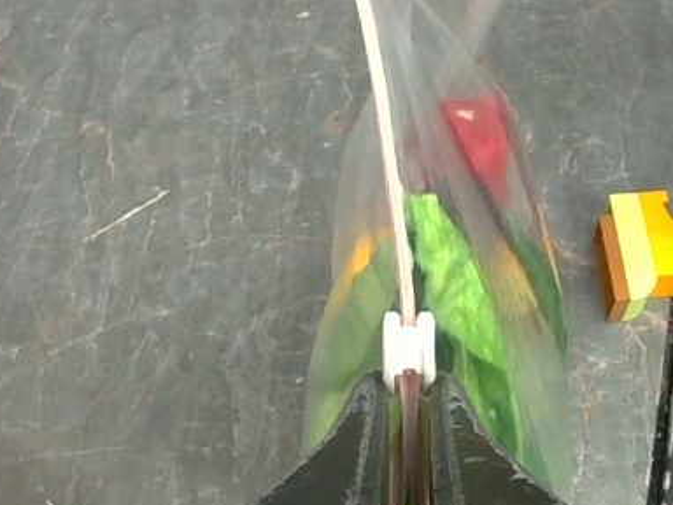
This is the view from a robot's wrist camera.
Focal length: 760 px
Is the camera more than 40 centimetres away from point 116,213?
Yes.
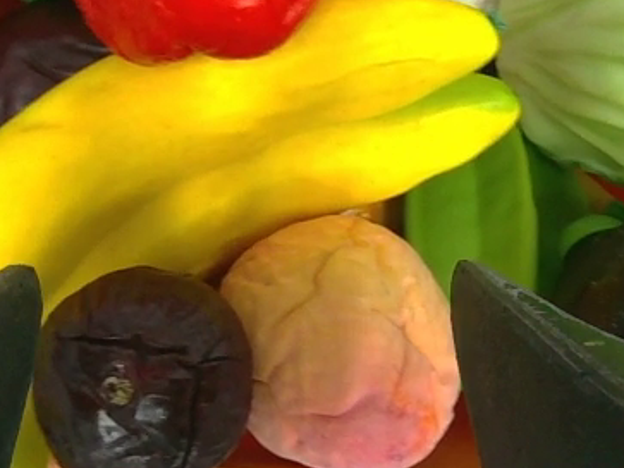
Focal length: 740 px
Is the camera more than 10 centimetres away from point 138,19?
Yes.
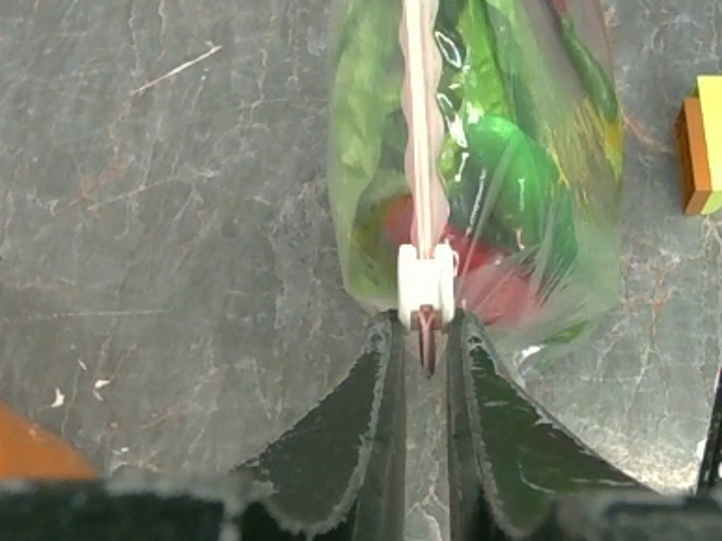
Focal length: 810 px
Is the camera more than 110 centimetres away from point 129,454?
No.
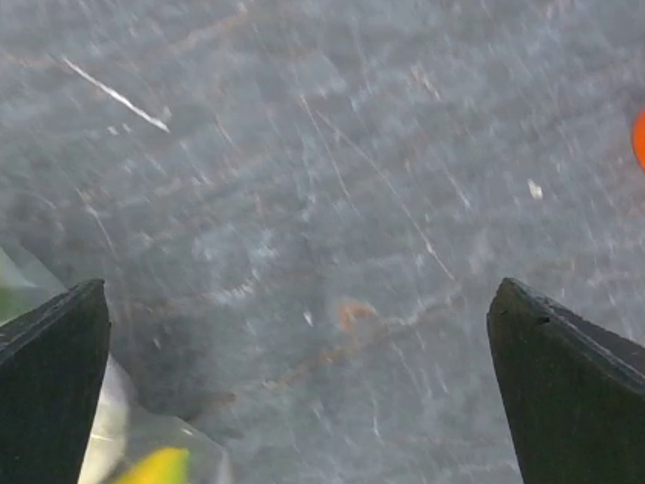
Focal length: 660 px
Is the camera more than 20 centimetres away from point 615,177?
Yes.
